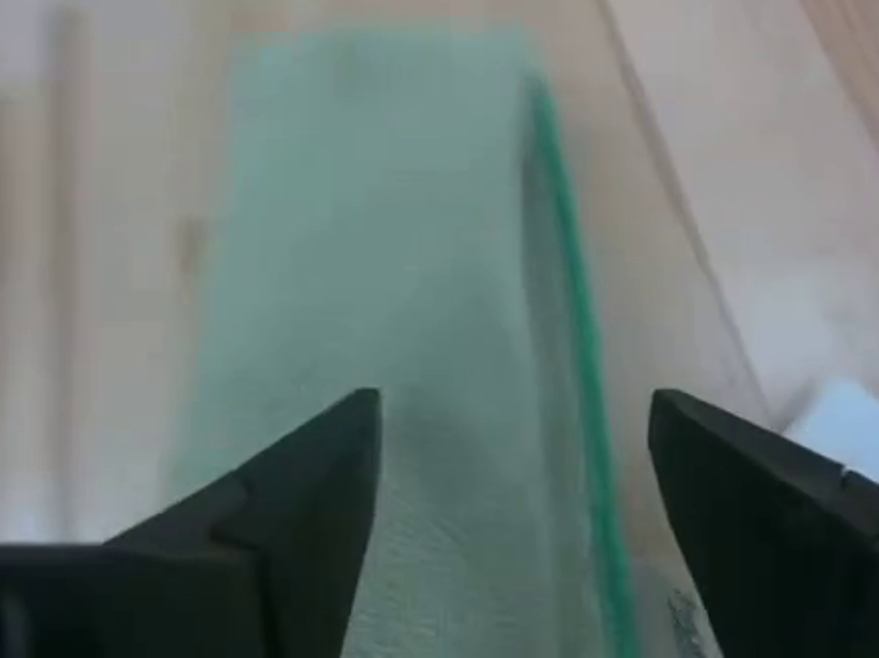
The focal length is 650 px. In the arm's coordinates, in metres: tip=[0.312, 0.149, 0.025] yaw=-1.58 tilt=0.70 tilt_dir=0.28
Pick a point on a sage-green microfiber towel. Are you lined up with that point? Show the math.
Sage-green microfiber towel: pixel (392, 283)
Where the gripper would land if it went straight down: (540, 434)
Offset right in the picture ≈ -0.035 m
Offset up in the picture ≈ 0.038 m
Picture right, in the arm's axes = (cos(yaw), sin(yaw)) = (cos(-1.58), sin(-1.58)) = (-0.009, -1.000)
Picture up, in the arm's axes = (-sin(yaw), cos(yaw)) = (1.000, -0.009)
Move = offset right * picture right + offset up * picture up = -0.035 * (-0.009, -1.000) + 0.038 * (1.000, -0.009) = (0.038, 0.035) m
Goal = tip + move = (0.312, 0.149) + (0.038, 0.035) = (0.350, 0.184) m
Length of the move = sqrt(0.038^2 + 0.035^2) = 0.052 m
Lined up (within 0.02 m)? 0.052 >= 0.02, so no
